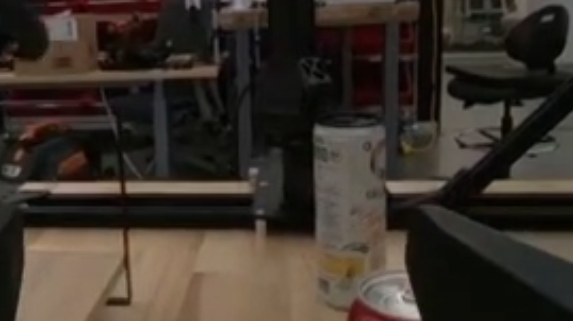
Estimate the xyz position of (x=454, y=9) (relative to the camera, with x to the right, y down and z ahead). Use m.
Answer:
(1.125, -1.043, 4.931)

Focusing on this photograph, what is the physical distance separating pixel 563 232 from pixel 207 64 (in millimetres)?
2145

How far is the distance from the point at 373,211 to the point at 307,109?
0.181 m

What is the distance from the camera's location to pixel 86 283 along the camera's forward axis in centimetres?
52.6

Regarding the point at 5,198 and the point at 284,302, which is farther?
the point at 5,198

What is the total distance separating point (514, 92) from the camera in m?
3.208

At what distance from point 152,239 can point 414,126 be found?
124.41 inches

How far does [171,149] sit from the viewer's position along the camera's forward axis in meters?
3.521

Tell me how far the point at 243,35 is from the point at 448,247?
8.947 ft

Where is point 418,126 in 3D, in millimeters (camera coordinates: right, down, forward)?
(673, -185, 3800)

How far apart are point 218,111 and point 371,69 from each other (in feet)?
2.585

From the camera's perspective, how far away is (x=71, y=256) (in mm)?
578

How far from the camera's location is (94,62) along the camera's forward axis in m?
2.804

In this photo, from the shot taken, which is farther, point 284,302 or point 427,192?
point 427,192

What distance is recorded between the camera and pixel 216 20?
2.661m

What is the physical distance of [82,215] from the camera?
788mm

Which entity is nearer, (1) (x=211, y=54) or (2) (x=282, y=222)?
(2) (x=282, y=222)

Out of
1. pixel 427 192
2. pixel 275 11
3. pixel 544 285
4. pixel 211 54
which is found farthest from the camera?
pixel 211 54

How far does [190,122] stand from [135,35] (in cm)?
72.5

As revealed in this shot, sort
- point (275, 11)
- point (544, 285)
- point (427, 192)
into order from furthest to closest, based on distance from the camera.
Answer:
point (427, 192) > point (275, 11) > point (544, 285)

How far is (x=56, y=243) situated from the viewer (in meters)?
0.727

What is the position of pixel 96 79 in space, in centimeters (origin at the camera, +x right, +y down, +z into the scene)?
(-76.3, -32.4, 268.3)

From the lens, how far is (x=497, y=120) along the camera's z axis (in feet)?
12.800
